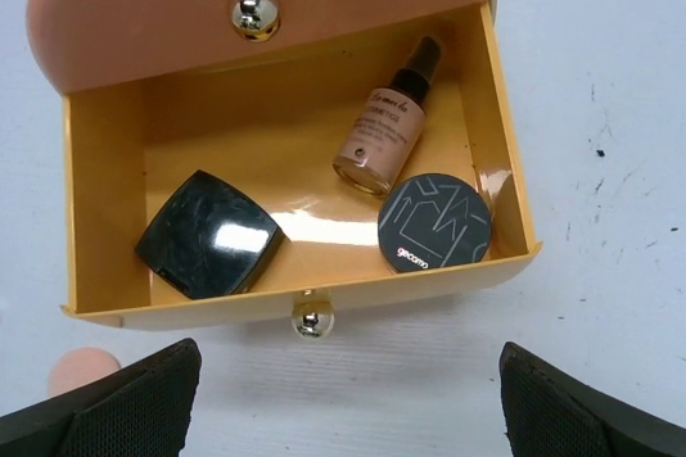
farther from the fingertips — the foundation bottle or the round black compact at pixel (x=434, y=222)?
=> the foundation bottle
When the square black compact at pixel (x=210, y=232) is moved to the foundation bottle, does it go right or left in the photo?
=> right
Which way, up or down in the image, would the square black compact at pixel (x=210, y=232) have to slide to end up at the foundation bottle?
=> up
Moving the gripper 20 cm ahead, are its fingertips carried past the square black compact at pixel (x=210, y=232)? (Y/N)
=> Y
